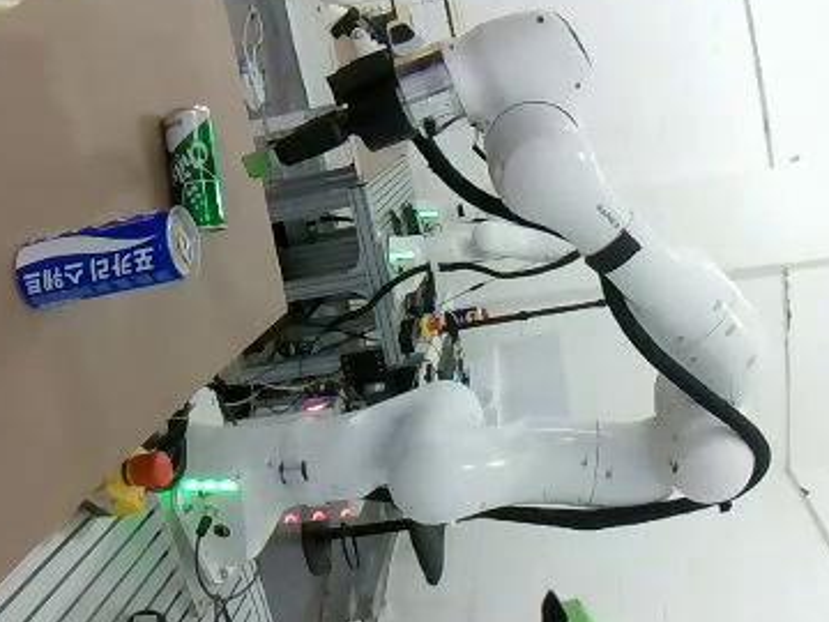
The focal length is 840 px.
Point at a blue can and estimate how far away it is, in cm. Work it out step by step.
Pixel: (146, 249)
Endpoints: (100, 226), (115, 292)
Apparent size = sqrt((115 - 100)^2 + (292 - 226)^2) = 68 px
True size ≈ 4.8 cm
Distance from the camera = focal length * true size / apparent size = 840 * 4.8 / 68 = 59.3 cm
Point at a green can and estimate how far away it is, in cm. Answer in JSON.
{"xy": [187, 127], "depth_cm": 82.8}
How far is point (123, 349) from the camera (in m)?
0.731
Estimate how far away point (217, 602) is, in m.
1.127
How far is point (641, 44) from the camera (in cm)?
358.9
